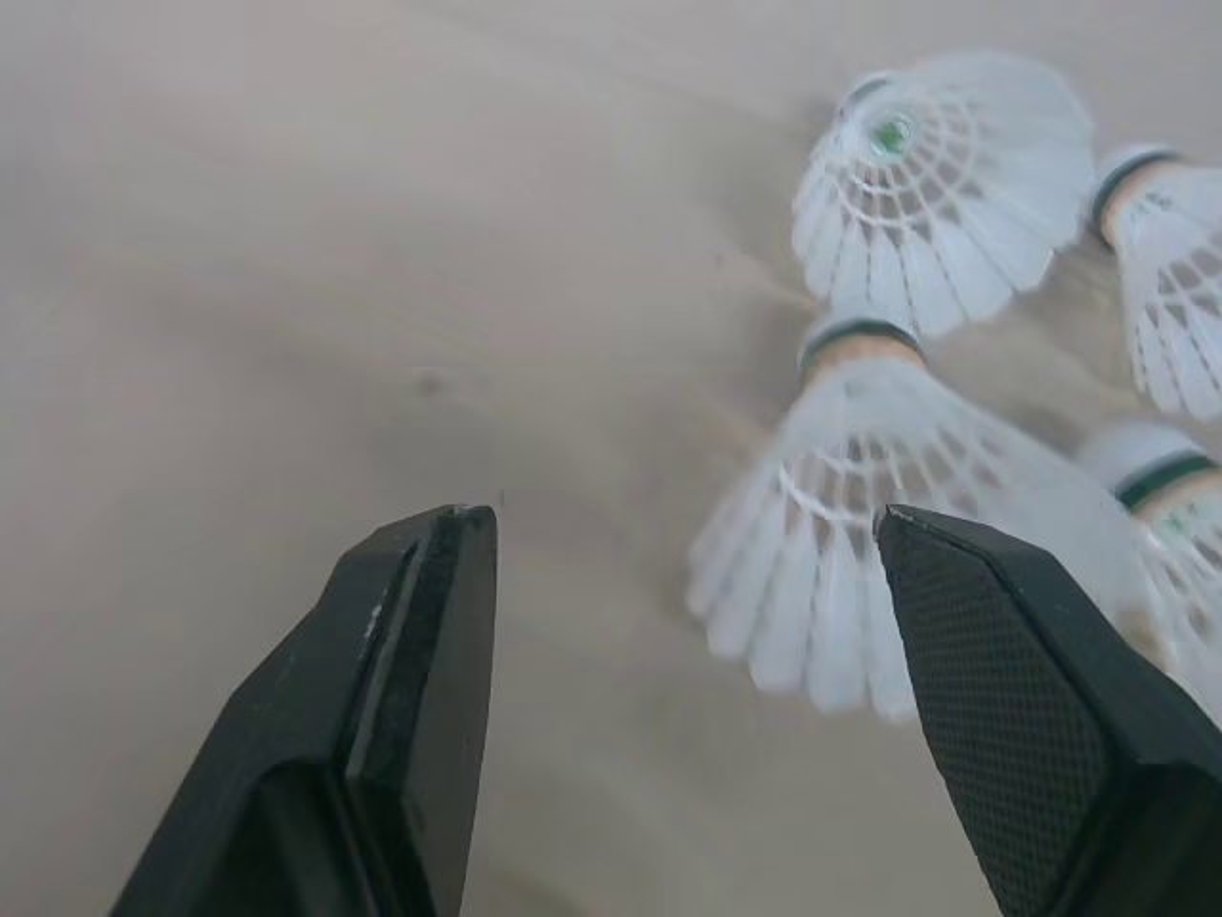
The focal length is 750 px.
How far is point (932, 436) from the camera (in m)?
0.141
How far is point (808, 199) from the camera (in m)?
0.178
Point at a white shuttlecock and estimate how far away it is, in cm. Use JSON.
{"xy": [948, 180], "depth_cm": 17.6}
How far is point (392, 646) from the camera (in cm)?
6.5
